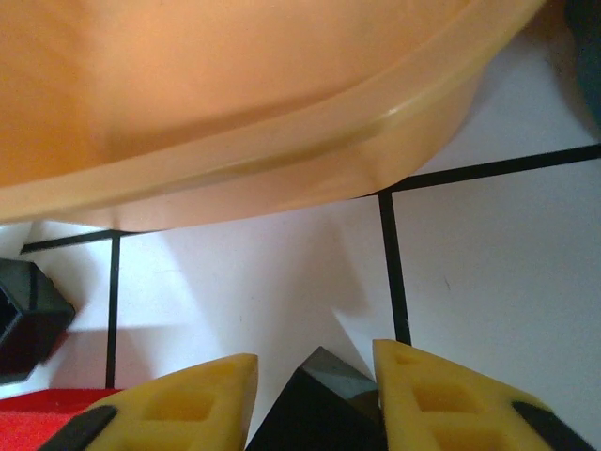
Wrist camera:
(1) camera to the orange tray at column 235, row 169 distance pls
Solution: 52 mm.
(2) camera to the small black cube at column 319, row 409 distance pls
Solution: 73 mm.
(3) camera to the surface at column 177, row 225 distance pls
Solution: 124 mm.
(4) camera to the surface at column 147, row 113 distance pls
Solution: 140 mm.
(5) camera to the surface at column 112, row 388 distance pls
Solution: 126 mm.
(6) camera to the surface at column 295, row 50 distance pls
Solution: 125 mm.
